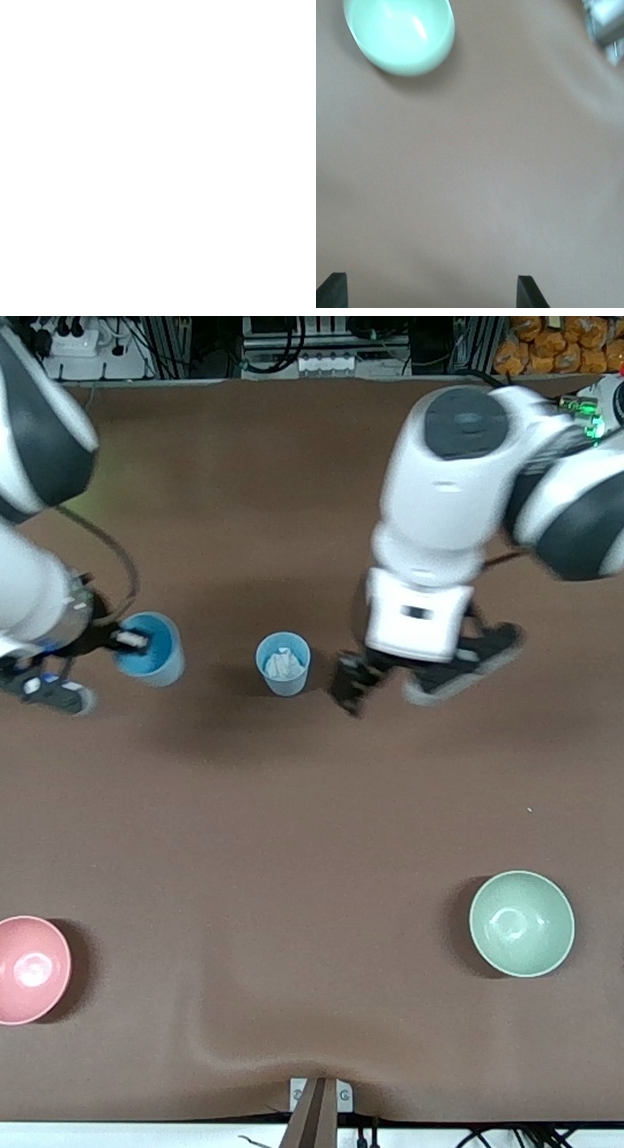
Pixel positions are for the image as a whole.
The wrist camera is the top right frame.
**Checking alignment with the pale green bowl seen at (400, 33): does the arm go left or right?**
left

**Advance the TCP 11cm along its approach direction: would it remain short of the pale green bowl seen at (400, 33)?**
Yes.

